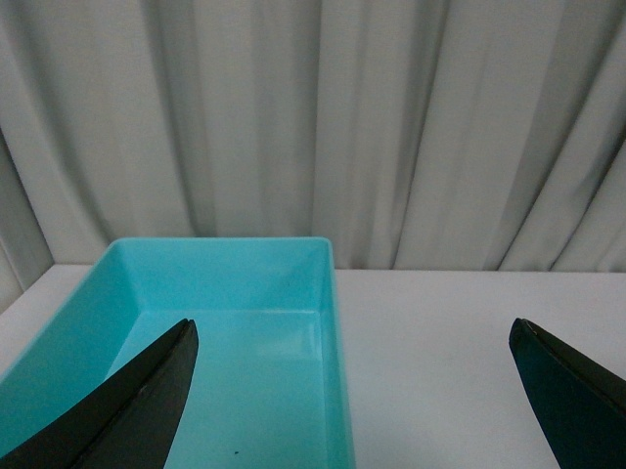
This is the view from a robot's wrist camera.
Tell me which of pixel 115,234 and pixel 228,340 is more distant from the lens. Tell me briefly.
Pixel 115,234, by depth.

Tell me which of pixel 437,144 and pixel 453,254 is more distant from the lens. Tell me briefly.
Pixel 453,254, by depth.

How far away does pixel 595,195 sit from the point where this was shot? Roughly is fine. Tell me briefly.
Roughly 19 inches.

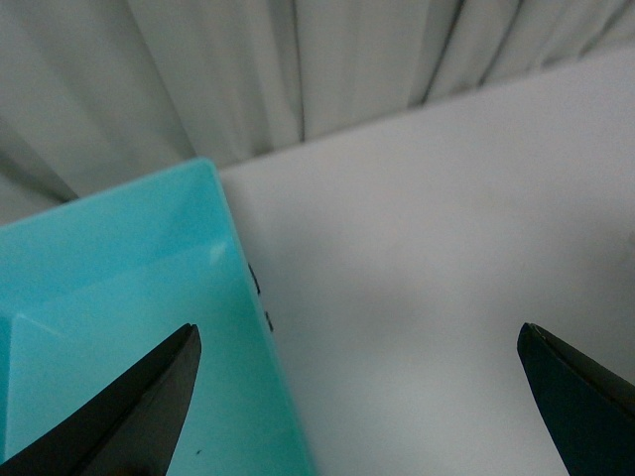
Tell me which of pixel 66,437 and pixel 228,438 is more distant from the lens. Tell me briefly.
Pixel 228,438, by depth.

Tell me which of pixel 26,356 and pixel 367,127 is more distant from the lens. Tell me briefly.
Pixel 367,127, by depth.

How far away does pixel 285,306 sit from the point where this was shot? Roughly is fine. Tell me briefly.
Roughly 14 inches.

